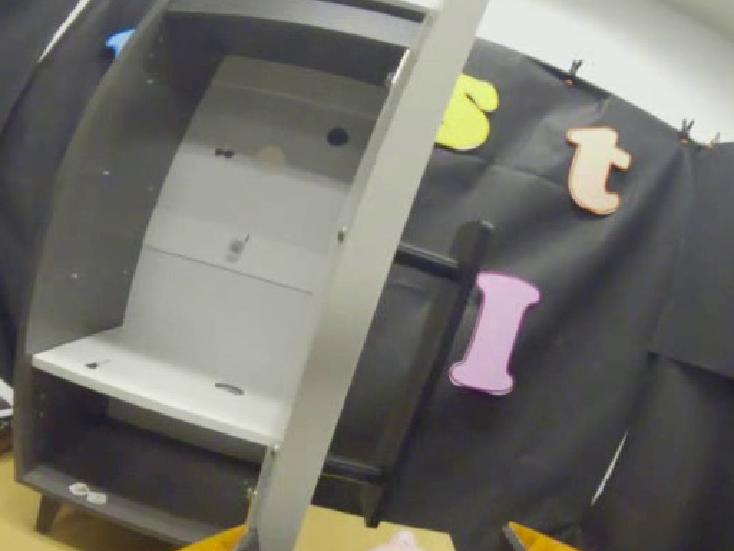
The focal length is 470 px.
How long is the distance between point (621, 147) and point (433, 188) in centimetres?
49.2

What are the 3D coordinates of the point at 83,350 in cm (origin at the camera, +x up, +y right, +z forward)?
(-9.8, -38.9, 54.0)

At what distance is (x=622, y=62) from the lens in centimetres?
101.4

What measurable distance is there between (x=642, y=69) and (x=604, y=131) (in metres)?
0.34

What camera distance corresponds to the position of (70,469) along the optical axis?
52.4cm

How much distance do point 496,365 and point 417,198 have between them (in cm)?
43.7

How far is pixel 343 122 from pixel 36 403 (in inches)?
25.24

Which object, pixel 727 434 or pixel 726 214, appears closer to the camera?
pixel 727 434

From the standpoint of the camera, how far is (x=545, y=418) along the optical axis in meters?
0.94

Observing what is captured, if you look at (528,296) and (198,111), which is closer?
(198,111)

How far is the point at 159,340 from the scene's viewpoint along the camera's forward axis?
702mm

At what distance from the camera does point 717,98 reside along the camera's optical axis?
3.310 ft

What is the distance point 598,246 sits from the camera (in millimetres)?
950

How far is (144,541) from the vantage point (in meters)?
0.58

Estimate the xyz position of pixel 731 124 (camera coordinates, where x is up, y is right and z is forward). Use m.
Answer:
(0.591, 1.063, 1.000)

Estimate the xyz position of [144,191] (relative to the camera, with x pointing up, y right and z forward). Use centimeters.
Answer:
(15.9, -33.8, 64.6)

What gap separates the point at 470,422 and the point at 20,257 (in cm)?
107.4

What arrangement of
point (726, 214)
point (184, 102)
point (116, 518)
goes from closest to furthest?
point (116, 518), point (184, 102), point (726, 214)

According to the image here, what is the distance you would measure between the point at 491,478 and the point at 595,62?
4.076ft

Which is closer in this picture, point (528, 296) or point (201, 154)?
point (201, 154)

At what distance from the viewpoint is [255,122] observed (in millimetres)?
703

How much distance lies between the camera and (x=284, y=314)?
70.3 centimetres

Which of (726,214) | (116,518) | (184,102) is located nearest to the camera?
(116,518)
